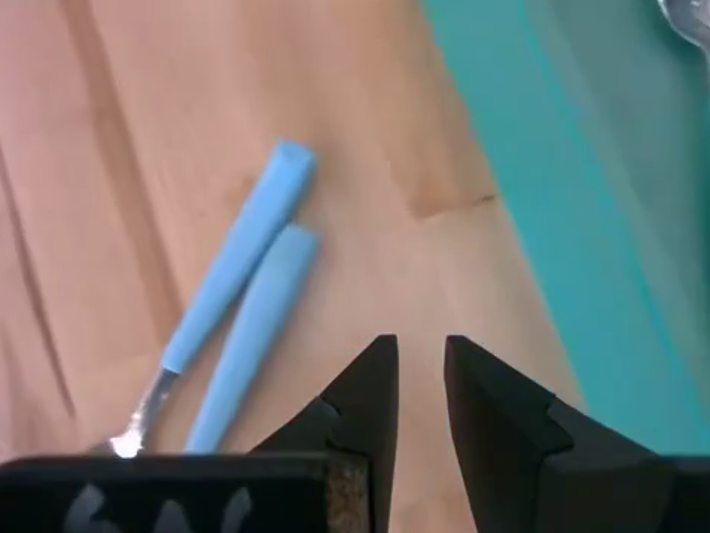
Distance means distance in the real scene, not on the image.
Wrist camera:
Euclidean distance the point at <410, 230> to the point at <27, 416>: 14 cm
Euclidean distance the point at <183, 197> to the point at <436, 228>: 9 cm
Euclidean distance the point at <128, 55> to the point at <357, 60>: 9 cm
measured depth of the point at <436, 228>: 18 cm
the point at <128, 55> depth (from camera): 18 cm
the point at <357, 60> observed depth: 19 cm
